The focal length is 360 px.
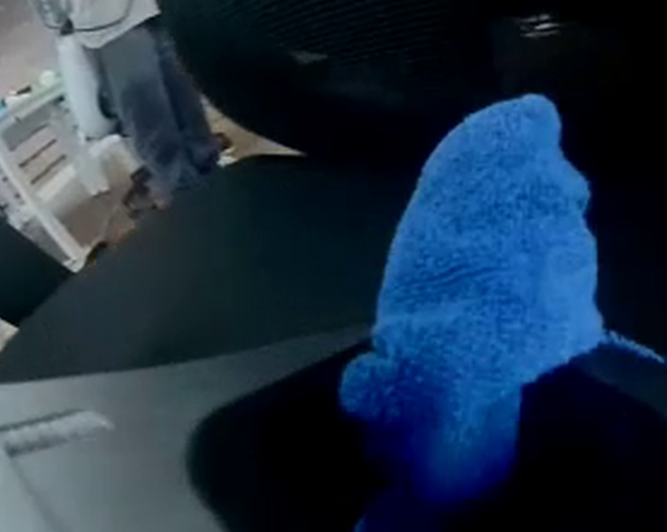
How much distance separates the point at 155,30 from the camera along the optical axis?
105.3 centimetres

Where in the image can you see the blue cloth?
(492, 261)

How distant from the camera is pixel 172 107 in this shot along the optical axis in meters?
1.218

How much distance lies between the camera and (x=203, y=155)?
4.721 ft

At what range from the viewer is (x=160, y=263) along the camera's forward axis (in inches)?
9.16

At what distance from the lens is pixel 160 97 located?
1157 millimetres

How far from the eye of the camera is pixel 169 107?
120.2 centimetres

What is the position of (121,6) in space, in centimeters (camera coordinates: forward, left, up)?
(96.2, 73.7, 74.3)

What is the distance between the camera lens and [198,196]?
0.266 meters

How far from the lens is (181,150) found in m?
1.323
